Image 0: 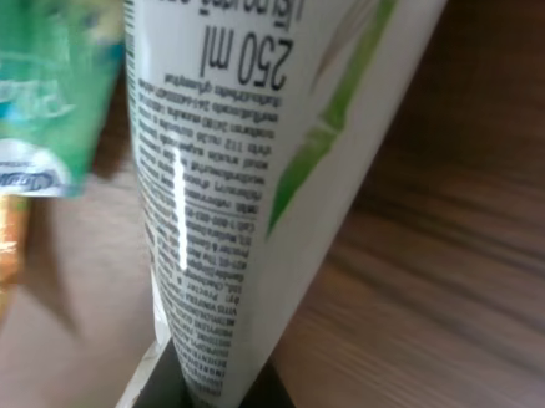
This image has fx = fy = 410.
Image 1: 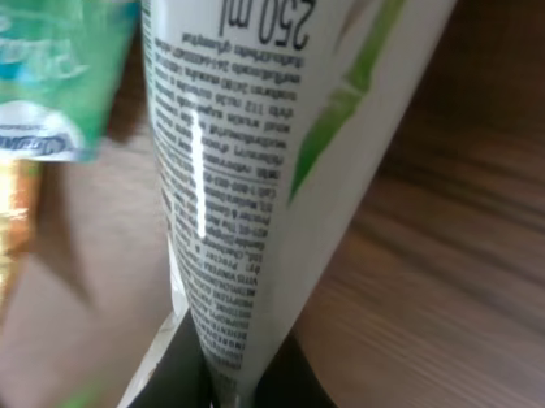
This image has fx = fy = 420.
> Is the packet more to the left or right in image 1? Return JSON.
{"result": "left"}
